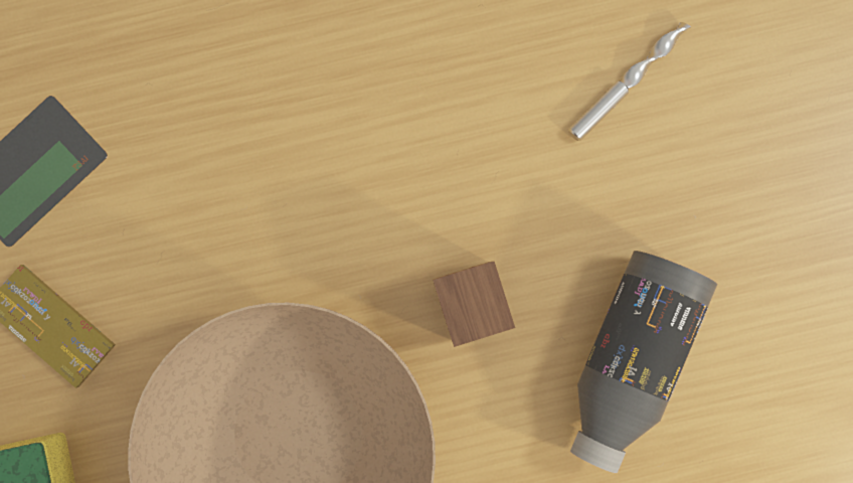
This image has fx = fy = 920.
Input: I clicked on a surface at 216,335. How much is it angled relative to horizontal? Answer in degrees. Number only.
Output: 65
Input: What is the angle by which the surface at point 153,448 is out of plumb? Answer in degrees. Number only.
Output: 22
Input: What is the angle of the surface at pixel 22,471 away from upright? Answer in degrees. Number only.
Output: 90
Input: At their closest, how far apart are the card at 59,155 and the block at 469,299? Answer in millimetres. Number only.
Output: 219
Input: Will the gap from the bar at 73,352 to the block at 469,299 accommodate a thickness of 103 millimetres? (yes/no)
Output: yes
